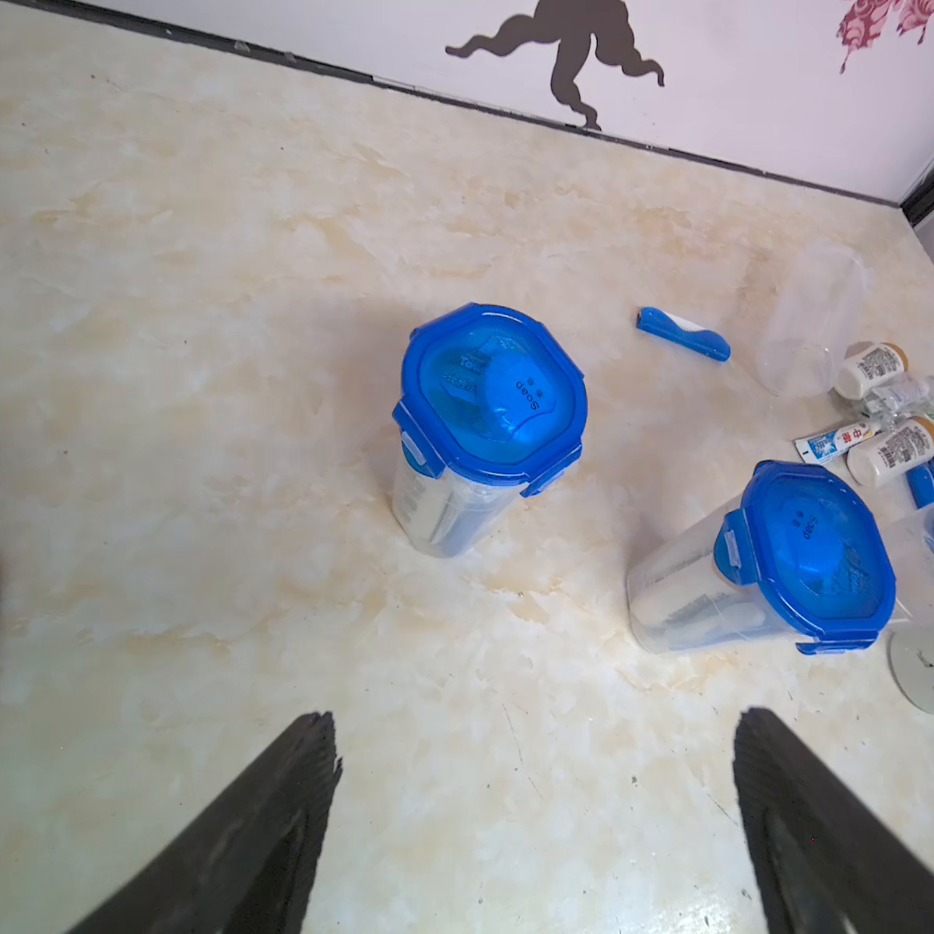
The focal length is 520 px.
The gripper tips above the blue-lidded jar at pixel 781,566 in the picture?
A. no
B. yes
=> A
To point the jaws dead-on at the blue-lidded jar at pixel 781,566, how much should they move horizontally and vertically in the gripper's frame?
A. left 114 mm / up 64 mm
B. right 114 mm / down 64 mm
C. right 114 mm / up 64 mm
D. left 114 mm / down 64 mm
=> B
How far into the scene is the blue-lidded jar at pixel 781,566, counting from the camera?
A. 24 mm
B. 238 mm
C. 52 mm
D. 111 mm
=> B
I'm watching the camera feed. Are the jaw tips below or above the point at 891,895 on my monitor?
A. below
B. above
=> B
